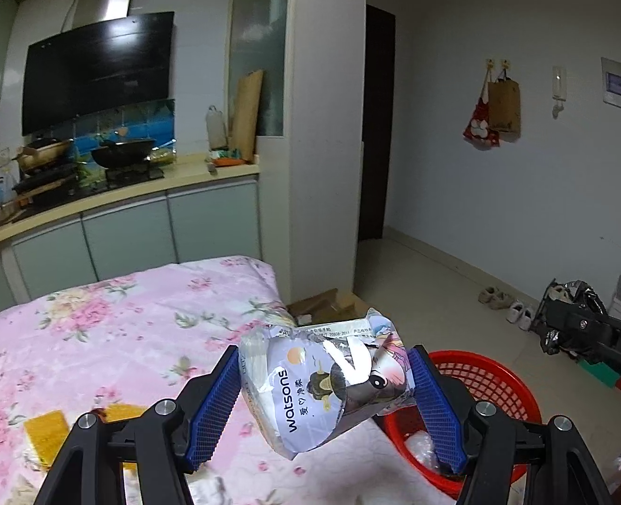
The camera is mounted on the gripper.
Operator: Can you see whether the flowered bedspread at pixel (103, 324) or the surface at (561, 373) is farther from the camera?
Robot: surface at (561, 373)
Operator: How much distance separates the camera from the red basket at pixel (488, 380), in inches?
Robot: 12.5
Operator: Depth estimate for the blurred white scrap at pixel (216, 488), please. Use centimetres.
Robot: 17.0
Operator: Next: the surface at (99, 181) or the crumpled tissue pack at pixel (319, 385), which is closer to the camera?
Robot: crumpled tissue pack at pixel (319, 385)
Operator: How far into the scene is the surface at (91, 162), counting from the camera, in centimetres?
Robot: 117.2
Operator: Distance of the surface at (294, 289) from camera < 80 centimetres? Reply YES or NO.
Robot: NO
